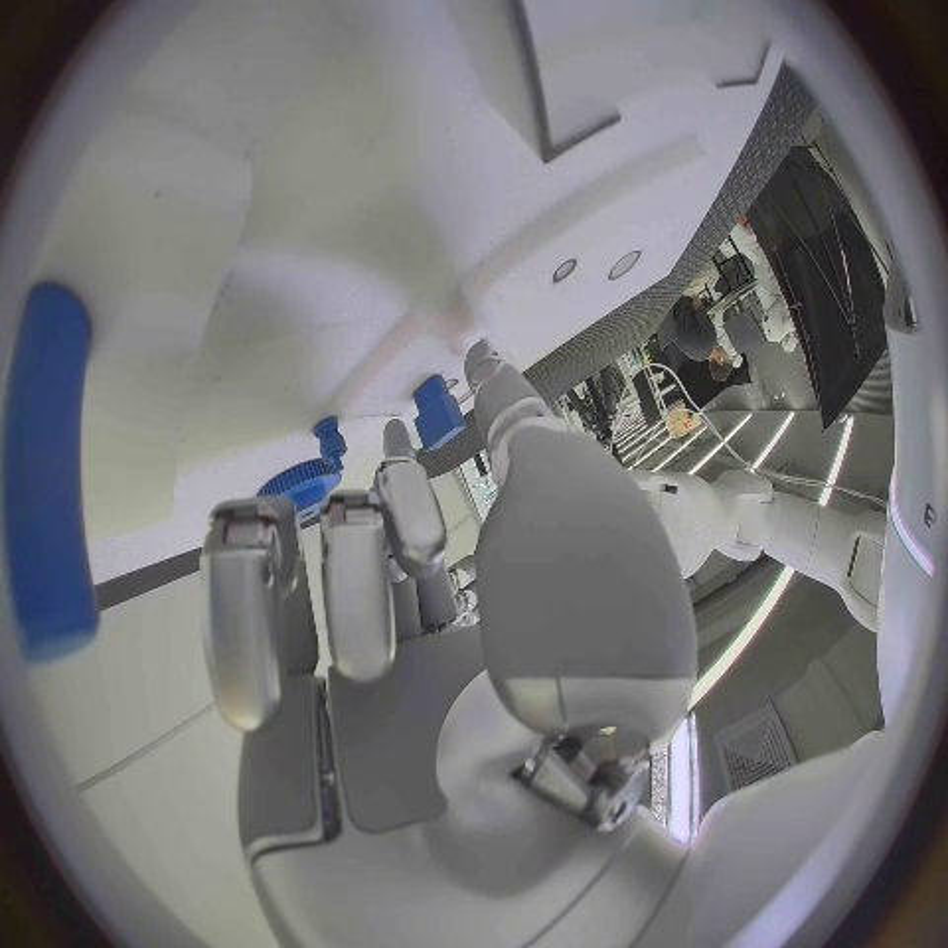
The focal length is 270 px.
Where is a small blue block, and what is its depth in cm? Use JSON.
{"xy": [439, 419], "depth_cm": 13.3}
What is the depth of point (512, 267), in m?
0.088
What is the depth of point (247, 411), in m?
0.080
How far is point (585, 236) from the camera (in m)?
0.085
